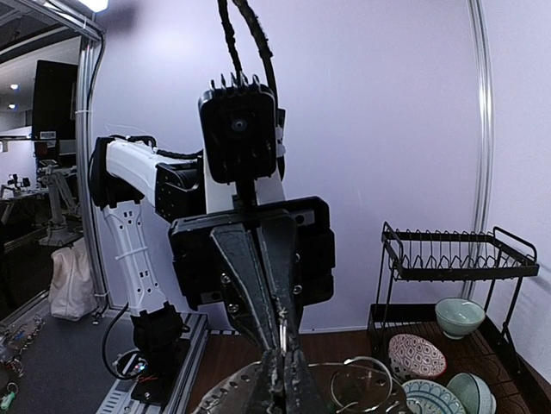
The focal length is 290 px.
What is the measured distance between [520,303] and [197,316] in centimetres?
78.3

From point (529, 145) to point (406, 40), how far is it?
38.0 cm

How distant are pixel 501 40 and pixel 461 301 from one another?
656mm

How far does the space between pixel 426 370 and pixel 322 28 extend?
71.9cm

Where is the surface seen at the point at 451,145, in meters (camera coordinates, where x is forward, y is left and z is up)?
(0.635, -0.431, 0.146)

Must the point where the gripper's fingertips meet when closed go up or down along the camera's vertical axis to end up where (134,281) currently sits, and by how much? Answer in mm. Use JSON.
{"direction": "down", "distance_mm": 73}

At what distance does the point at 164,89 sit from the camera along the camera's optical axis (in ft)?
1.96

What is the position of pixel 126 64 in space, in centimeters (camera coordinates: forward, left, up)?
(58.0, 36.7, 33.4)

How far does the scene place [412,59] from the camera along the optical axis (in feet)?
1.95

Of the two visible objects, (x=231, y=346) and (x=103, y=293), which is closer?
(x=231, y=346)

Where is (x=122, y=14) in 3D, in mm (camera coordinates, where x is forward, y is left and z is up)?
(551, 391, 473)

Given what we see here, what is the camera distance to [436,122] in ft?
2.05

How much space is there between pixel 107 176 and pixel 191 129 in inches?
9.80

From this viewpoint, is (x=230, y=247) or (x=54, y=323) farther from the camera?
(x=54, y=323)

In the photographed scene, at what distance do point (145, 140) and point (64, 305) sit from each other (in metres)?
0.49

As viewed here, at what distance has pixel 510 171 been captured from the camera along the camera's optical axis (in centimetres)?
55.0

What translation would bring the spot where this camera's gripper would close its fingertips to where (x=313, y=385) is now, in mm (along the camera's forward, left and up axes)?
(-24, -8, 6)

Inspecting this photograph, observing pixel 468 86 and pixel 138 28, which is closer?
pixel 138 28

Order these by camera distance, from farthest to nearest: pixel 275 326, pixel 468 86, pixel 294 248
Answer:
pixel 468 86
pixel 294 248
pixel 275 326

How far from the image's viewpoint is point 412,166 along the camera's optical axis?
0.64m

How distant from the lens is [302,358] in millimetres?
82

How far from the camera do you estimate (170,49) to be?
0.58 meters

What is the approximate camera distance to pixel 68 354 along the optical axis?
0.46 meters

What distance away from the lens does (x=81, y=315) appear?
0.59m

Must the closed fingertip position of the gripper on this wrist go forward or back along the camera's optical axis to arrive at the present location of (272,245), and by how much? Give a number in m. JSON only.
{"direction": "forward", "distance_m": 0.051}

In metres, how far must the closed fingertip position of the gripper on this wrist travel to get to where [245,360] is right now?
0.52

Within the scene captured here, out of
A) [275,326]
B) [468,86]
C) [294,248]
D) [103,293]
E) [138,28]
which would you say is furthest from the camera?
[103,293]
